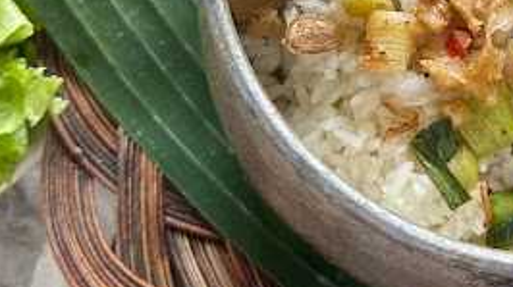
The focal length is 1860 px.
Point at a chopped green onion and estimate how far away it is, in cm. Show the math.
Location: (440, 158)
Edges: (429, 124), (456, 208)
Size in the image = √((456 − 429)² + (208 − 124)²) = 88 px
True size ≈ 2.2 cm
Distance = focal length × true size ÷ size in the image = 1860 × 2.2 ÷ 88 = 46.5 cm
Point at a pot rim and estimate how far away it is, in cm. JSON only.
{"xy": [469, 251], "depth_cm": 39.5}
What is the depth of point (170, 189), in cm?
48.0
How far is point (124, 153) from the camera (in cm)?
48.5
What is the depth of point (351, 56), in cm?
47.7
